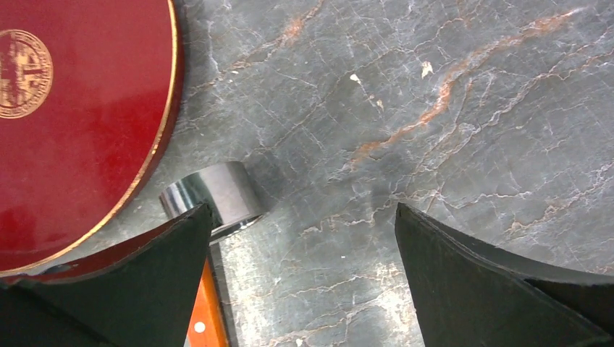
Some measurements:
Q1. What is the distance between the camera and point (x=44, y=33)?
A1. roughly 9.5 inches

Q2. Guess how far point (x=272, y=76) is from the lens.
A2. roughly 8.7 inches

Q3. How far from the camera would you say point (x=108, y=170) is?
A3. roughly 9.2 inches

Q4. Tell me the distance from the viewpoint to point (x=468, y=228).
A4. roughly 8.0 inches

